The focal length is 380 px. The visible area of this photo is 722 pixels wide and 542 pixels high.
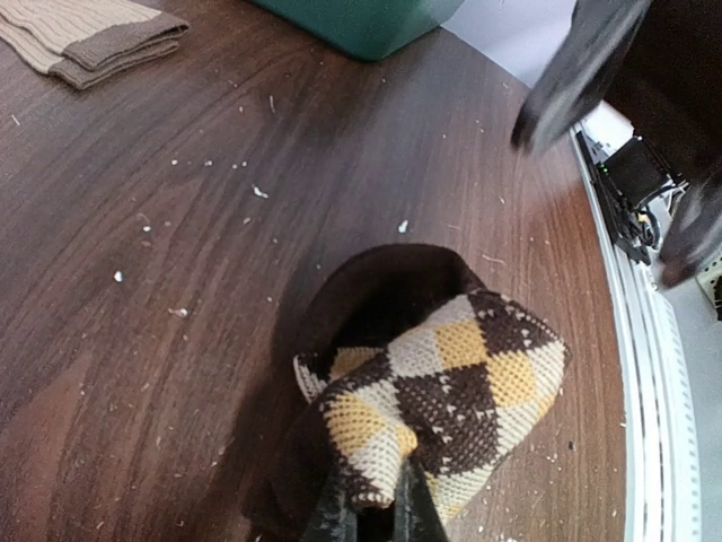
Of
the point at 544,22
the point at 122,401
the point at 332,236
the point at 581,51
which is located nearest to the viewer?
the point at 581,51

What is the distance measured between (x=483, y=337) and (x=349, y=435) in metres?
0.042

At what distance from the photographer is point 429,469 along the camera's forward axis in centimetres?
8.6

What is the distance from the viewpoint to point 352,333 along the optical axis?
122 millimetres

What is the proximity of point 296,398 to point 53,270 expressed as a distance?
0.306ft

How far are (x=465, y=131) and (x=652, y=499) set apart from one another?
0.951ft

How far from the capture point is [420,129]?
0.229 metres

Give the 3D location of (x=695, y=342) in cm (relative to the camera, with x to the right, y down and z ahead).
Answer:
(36.4, 6.8, 31.5)

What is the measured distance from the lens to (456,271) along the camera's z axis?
0.383 ft

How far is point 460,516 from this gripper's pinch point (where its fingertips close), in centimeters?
5.5

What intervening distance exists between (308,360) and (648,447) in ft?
0.777

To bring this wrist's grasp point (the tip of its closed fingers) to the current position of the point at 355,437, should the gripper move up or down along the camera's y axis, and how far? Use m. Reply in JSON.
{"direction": "up", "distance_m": 0.018}

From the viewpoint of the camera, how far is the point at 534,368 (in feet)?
0.300

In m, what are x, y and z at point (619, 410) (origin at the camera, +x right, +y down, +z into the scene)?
(0.156, 0.080, 0.194)

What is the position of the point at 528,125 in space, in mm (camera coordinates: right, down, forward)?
(33, -33, 71)

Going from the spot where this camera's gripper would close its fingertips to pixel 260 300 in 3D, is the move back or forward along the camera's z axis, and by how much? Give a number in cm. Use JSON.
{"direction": "forward", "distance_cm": 3.4}

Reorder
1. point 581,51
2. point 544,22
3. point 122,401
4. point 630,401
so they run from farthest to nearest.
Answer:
point 544,22 > point 630,401 > point 122,401 > point 581,51

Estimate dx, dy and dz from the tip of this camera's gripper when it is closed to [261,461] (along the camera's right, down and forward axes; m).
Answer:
(-0.034, 0.002, 0.009)

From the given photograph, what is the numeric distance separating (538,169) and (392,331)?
241mm

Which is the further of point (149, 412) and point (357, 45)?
point (357, 45)

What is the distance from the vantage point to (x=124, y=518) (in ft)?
0.248

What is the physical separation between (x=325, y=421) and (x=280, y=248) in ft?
0.249

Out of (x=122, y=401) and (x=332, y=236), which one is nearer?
(x=122, y=401)

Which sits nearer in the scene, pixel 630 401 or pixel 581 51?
pixel 581 51

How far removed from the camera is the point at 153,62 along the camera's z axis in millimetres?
155

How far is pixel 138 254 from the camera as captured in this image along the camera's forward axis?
11.3 centimetres

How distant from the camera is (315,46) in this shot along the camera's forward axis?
22.6 centimetres
